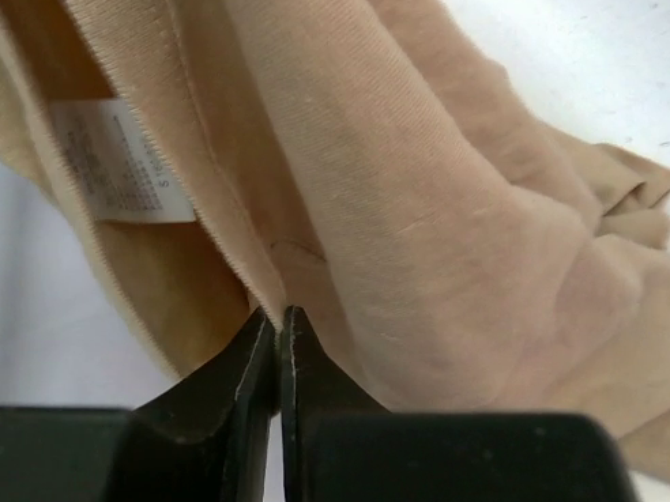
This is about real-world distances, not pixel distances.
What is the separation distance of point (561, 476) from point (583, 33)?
42.7 cm

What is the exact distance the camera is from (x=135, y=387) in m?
0.355

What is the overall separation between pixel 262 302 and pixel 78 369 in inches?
12.56

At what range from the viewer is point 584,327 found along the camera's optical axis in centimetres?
22.7

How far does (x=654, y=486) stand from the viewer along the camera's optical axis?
0.770 feet

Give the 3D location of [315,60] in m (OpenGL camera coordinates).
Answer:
(-0.004, 0.039, -0.110)

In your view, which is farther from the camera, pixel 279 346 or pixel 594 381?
pixel 594 381

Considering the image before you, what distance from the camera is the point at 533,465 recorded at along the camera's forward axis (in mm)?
33

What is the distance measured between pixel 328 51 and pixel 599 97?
305 mm

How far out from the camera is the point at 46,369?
394 mm

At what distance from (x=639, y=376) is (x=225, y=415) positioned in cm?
22.4

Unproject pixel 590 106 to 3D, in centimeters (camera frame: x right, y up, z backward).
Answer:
(16.4, 9.3, -35.3)

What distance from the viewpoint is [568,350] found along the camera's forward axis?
22.9 centimetres

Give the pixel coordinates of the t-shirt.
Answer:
(440, 226)

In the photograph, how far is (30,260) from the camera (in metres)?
0.476

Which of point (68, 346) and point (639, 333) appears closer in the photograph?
point (639, 333)

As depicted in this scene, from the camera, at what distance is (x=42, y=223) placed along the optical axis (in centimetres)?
49.9

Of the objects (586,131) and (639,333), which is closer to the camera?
(639,333)
